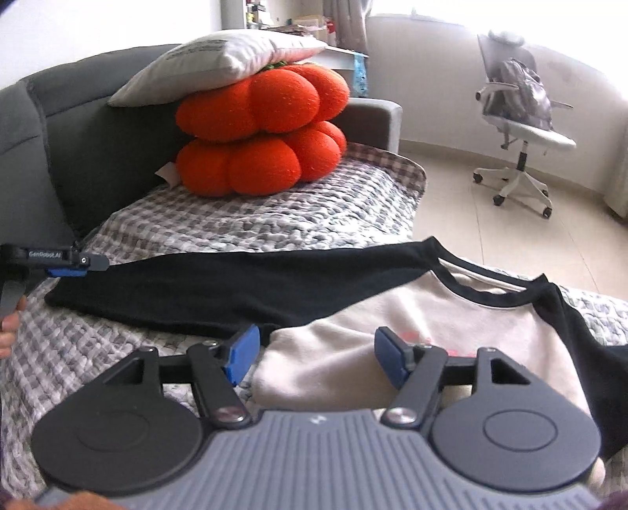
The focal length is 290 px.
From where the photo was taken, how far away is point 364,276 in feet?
0.957

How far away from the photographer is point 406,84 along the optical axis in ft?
5.508

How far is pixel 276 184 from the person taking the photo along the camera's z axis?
48.2cm

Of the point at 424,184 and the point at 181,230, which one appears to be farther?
the point at 424,184

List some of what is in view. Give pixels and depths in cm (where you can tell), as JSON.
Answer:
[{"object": "checked blanket", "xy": [275, 212]}, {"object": "sofa", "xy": [79, 149], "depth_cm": 42.9}, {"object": "shirt", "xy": [353, 346]}, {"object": "grey pillow", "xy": [220, 59], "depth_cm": 35.2}]

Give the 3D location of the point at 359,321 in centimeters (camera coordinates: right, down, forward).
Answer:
(3.8, 5.0, 24.5)

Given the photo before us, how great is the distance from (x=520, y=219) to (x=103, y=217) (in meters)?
1.643

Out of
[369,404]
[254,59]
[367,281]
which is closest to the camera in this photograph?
[369,404]

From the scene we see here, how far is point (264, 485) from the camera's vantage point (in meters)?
0.038

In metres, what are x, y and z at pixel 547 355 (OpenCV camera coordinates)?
(0.215, 0.087, 0.197)

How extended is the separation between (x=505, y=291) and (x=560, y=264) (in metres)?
1.051

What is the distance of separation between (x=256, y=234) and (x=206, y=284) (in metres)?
0.117

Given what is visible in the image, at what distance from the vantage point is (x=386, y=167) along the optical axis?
653 millimetres

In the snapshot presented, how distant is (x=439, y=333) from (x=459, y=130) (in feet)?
6.541

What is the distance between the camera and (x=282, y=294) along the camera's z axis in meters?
0.283

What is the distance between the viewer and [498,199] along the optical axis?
1.284 meters

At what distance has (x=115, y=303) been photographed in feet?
0.980

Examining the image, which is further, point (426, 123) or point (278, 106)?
point (426, 123)
